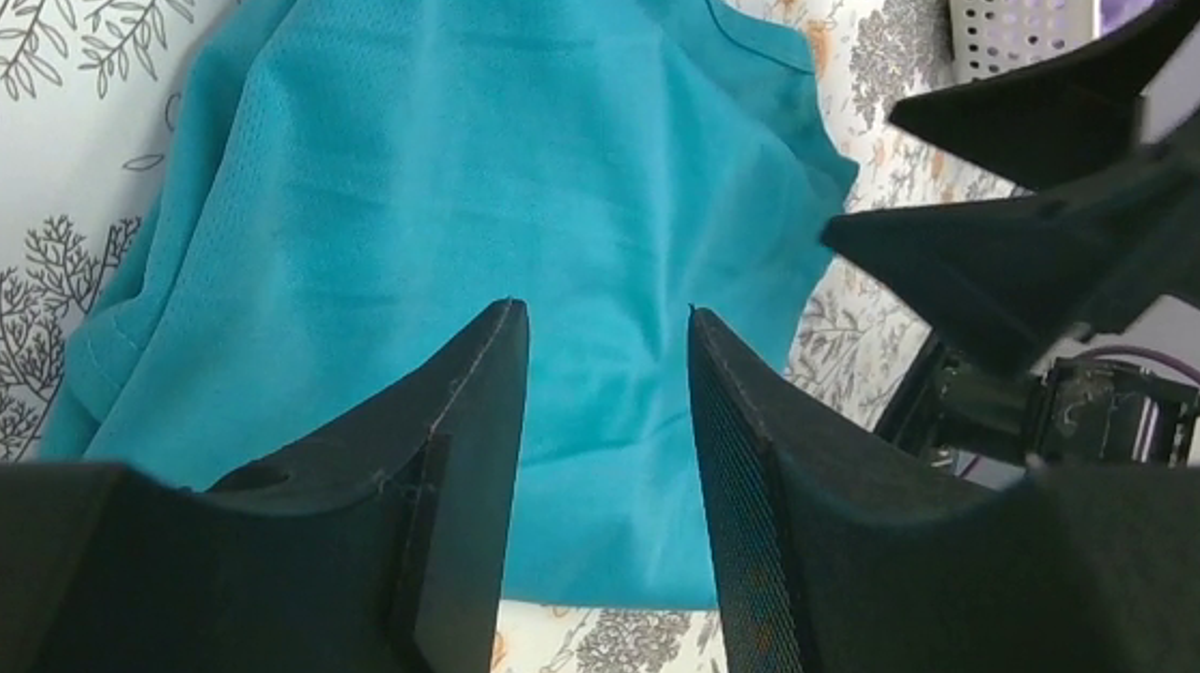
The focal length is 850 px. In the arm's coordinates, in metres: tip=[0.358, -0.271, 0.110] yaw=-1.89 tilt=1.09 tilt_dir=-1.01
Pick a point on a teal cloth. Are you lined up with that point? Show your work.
Teal cloth: pixel (489, 89)
Spot straight below the gripper: (377, 275)
Error right in the picture: about 0.032 m
Error up in the picture: about 0.042 m
Picture right, in the arm's axes = (cos(yaw), sin(yaw)) = (cos(-1.89), sin(-1.89)) = (-0.314, -0.949)
Picture up, in the arm's axes = (-sin(yaw), cos(yaw)) = (0.949, -0.314)
Move = error right * picture right + error up * picture up = 0.032 * (-0.314, -0.949) + 0.042 * (0.949, -0.314) = (0.030, -0.044) m
Target = tip + move = (0.358, -0.271) + (0.030, -0.044) = (0.388, -0.315) m
Length of the move = sqrt(0.030^2 + (-0.044)^2) = 0.053 m
Lined up (within 0.02 m)? 0.053 >= 0.02, so no
